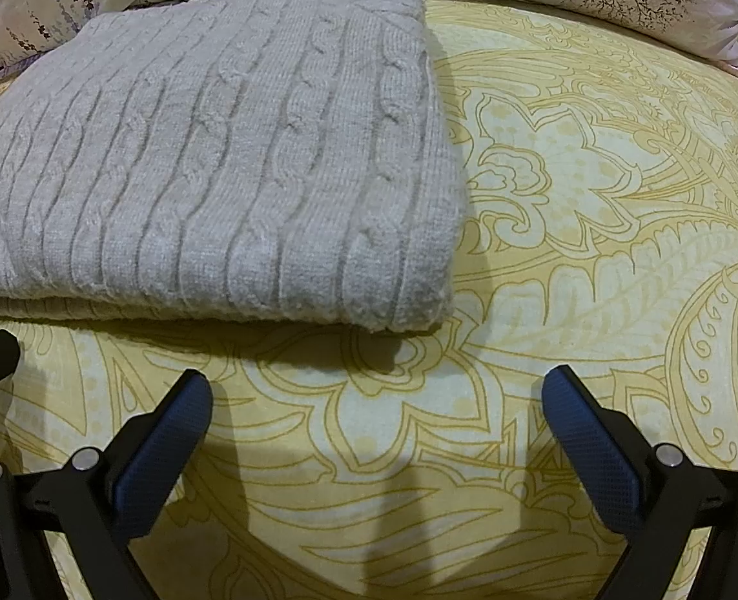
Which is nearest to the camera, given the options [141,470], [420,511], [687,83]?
[141,470]

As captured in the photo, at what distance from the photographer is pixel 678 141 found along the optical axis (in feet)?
0.55

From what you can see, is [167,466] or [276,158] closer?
[167,466]

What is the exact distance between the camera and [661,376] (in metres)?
0.11

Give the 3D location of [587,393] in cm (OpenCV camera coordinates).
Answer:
(5.3, 2.4, 8.6)

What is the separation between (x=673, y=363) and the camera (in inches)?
4.28

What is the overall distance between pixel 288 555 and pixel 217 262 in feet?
0.25

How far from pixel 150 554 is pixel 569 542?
0.11m

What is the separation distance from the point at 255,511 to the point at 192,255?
67 millimetres

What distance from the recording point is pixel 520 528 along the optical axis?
0.286ft

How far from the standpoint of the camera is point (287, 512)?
0.300 ft

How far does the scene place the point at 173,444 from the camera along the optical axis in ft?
0.27

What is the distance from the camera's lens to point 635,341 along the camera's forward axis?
0.374 ft

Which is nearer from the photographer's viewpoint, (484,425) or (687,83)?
(484,425)

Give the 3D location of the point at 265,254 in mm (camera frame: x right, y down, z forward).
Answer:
(-23, -10, 88)

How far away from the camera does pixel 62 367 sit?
0.353ft

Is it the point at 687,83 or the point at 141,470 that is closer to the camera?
the point at 141,470

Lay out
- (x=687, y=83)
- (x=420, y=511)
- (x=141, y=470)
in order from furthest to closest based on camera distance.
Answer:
(x=687, y=83), (x=420, y=511), (x=141, y=470)

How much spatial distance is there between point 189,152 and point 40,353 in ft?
0.31

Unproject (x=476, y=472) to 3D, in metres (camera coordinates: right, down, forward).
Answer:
(0.028, 0.047, 0.097)

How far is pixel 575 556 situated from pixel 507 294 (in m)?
0.09

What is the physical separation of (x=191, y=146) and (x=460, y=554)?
0.13m

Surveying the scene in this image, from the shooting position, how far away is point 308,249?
0.288 feet
